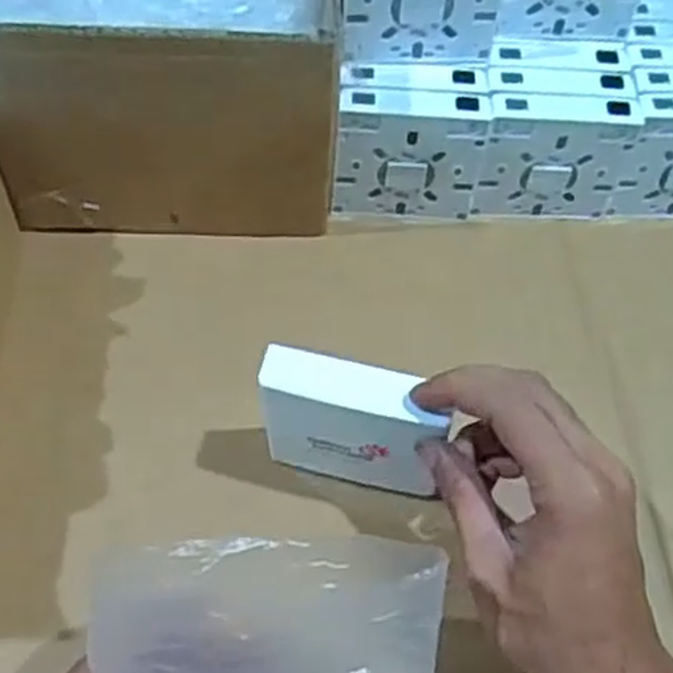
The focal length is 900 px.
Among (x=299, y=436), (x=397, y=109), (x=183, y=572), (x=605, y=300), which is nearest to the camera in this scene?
(x=183, y=572)

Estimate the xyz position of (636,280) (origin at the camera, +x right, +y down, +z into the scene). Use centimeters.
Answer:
(18.5, -3.5, 55.3)

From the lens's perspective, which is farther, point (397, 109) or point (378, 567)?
point (397, 109)

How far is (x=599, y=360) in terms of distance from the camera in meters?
0.524

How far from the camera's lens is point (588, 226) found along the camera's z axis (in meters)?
0.569

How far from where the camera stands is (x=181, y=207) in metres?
0.531

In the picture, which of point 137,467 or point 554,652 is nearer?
point 554,652

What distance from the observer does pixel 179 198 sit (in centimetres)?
52.4

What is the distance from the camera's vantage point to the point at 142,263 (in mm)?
532

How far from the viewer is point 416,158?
0.521 m

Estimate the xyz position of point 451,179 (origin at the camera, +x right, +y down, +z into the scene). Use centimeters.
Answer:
(6.9, -9.4, 53.7)

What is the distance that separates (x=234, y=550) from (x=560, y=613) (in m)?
0.124

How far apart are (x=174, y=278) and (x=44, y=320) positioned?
0.076 meters

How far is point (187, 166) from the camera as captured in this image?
504mm

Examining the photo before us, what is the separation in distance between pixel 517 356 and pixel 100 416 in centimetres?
23.4

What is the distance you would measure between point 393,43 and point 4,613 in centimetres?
35.6

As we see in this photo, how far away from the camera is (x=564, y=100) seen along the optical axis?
507 millimetres

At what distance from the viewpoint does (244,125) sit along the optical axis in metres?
0.476

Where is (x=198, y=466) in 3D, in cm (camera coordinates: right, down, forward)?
(-7.1, 6.7, 46.9)

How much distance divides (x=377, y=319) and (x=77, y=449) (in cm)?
17.8

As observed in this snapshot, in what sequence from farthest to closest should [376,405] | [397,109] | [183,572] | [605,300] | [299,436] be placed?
1. [605,300]
2. [397,109]
3. [299,436]
4. [376,405]
5. [183,572]

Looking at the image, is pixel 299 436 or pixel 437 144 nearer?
pixel 299 436

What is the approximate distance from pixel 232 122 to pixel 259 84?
0.109ft
